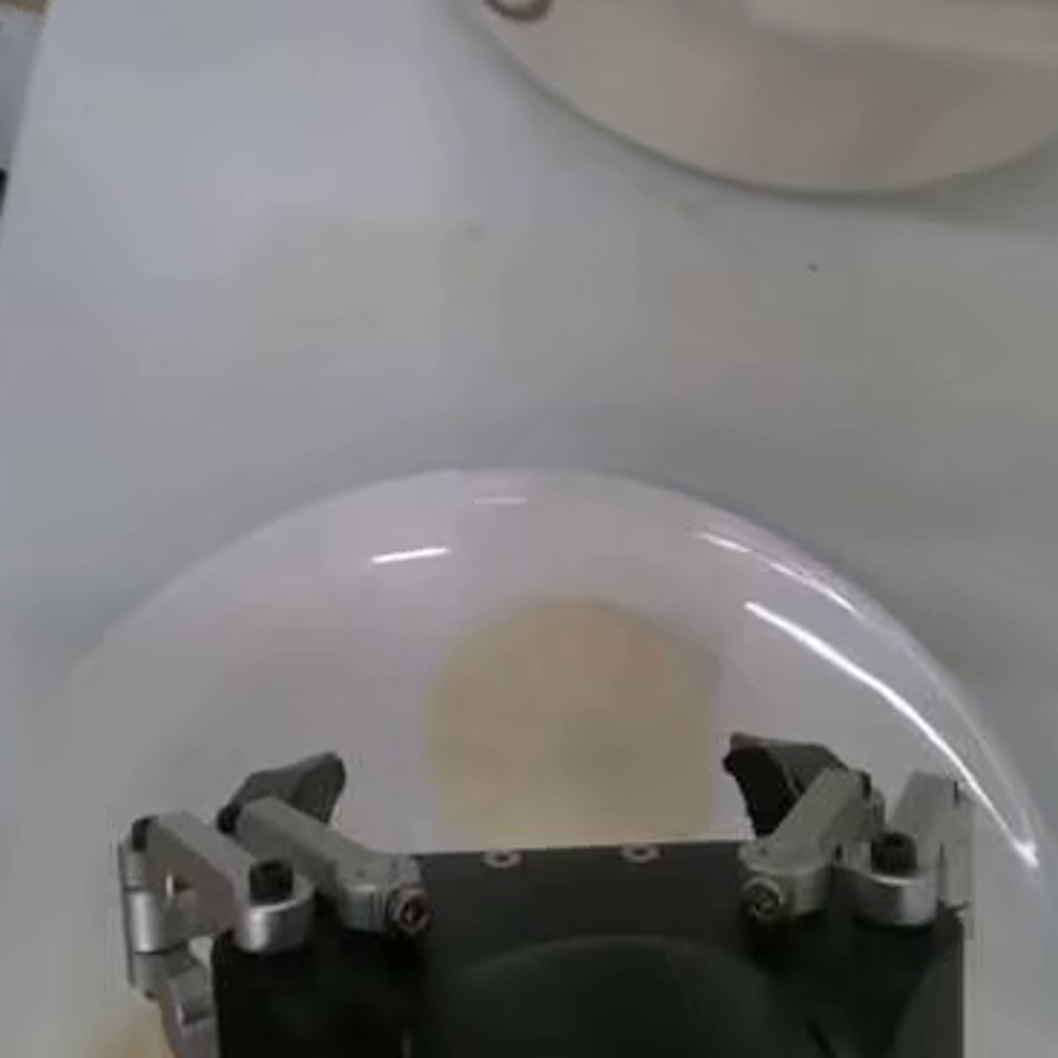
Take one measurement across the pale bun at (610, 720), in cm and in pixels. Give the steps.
Physical size ~ 8.5 cm
Edges: (429, 729), (716, 715)
Size in the image = sqrt((716 - 429)**2 + (729 - 715)**2) = 287 px
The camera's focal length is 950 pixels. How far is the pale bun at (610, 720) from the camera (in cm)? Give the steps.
Depth = focal length * physical size / size in the image = 950 * 8.5 / 287 = 28.1 cm
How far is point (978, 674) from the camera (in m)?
0.294
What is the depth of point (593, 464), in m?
0.304
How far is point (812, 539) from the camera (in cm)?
30.1
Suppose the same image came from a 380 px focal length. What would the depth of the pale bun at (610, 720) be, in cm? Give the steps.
Depth = focal length * physical size / size in the image = 380 * 8.5 / 287 = 11.3 cm
